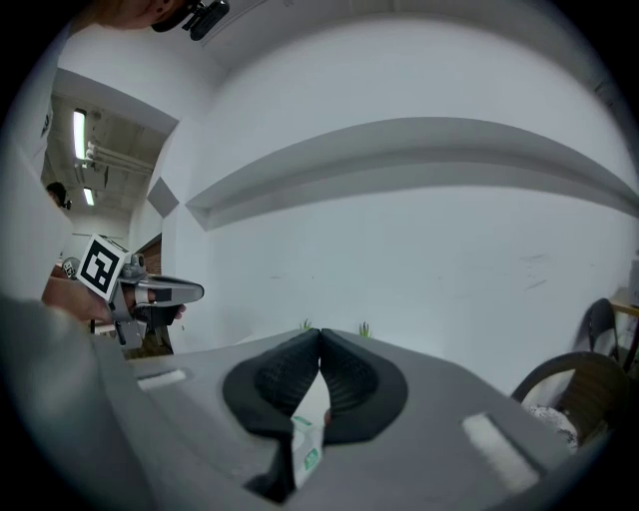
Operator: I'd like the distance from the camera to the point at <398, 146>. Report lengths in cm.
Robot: 43.1
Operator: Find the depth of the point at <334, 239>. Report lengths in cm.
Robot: 54.4
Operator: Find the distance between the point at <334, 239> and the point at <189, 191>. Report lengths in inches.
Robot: 36.5
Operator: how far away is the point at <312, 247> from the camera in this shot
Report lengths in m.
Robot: 0.576
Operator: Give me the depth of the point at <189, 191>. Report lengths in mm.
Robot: 705
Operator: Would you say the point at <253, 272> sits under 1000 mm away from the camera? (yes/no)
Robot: Yes
